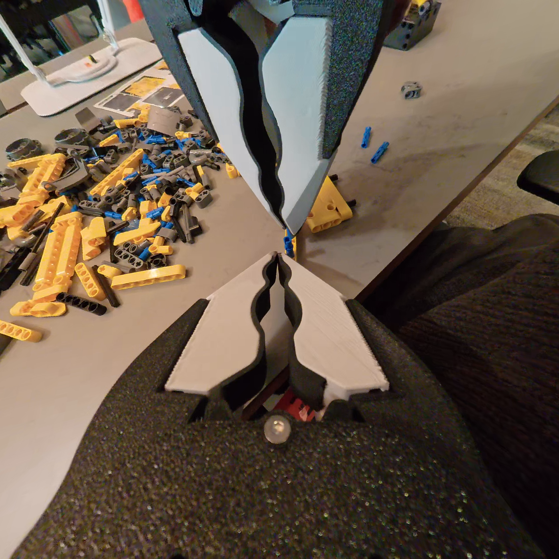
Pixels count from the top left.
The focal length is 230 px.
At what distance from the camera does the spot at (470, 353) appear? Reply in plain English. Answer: Maybe 0.115 m.
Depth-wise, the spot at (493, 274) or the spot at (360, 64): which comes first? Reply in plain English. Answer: The spot at (360, 64) is the nearer one.
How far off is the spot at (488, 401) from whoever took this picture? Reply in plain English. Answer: Close to 0.100 m.
